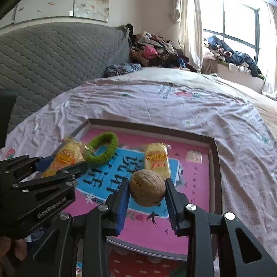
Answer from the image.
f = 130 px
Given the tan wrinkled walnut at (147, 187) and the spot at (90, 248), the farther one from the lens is the tan wrinkled walnut at (147, 187).
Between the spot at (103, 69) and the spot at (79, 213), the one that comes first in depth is the spot at (79, 213).
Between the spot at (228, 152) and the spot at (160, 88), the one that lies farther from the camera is the spot at (160, 88).
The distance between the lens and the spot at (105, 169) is 22.8 cm.
